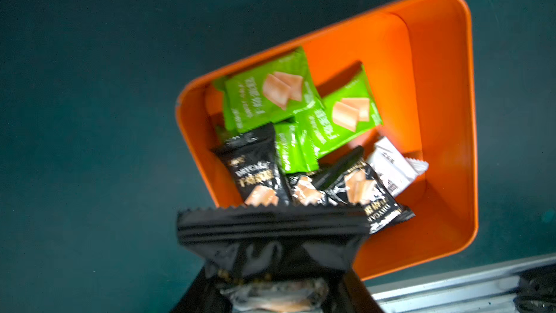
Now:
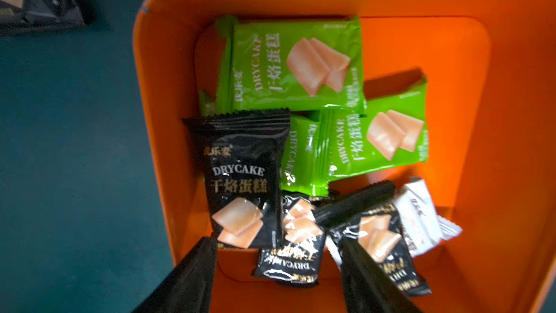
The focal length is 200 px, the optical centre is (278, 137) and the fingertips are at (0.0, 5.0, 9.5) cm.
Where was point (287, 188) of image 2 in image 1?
[289, 172]
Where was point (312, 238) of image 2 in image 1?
[319, 200]
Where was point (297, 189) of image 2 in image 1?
[296, 170]
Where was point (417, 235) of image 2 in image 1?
[395, 178]
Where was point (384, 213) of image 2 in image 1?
[359, 169]
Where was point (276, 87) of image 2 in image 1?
[260, 111]
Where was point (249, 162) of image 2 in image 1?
[257, 162]
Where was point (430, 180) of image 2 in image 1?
[394, 134]
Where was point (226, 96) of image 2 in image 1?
[232, 127]
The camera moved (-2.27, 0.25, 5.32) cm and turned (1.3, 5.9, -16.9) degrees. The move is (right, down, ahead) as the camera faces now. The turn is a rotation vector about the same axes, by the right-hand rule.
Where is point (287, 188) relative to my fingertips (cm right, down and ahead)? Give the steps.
In image 1: (289, 172)
Lens distortion: small
Corrected for the turn = (289, 172) rotated by (-1.3, -5.9, 16.9) degrees = (257, 175)
Shift in x = 257 - 287 = -30 px
Pixels from centre = 257 - 278 = -21 px
Depth = (focal length × move right - pixels from centre × move ahead) / shift = (200 × (-2.27) - (-21) × 5.32) / (-30) = (-454 - (-111.72)) / (-30) = -342.28 / (-30) = 11.4 cm
Right of the camera ≈ 0.5 cm
Down from the camera ≈ 2.7 cm
From the fingertips = (right, down, depth) - fingertips = (0.5, 2.7, 11.4) - (0.0, 5.0, 9.5) = (0.5, -2.3, 1.9) cm
Is that point where the fingertips would close? no
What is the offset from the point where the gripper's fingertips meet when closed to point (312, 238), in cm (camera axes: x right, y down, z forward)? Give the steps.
In image 1: (319, 200)
Lens distortion: small
Corrected for the turn = (319, 200) rotated by (-1.3, -5.9, 16.9) degrees = (278, 210)
Shift in x = 278 - 312 = -34 px
Pixels from centre = 278 - 278 = 0 px
Depth = (focal length × move right - pixels from centre × move ahead) / shift = (200 × (-2.27) - 0 × 5.32) / (-34) = (-454 - 0) / (-34) = -454 / (-34) = 13.4 cm
Right of the camera ≈ 2.3 cm
Down from the camera ≈ 6.3 cm
From the fingertips = (right, down, depth) - fingertips = (2.3, 6.3, 13.4) - (0.0, 5.0, 9.5) = (2.3, 1.3, 3.9) cm
Is that point where the fingertips would close? no
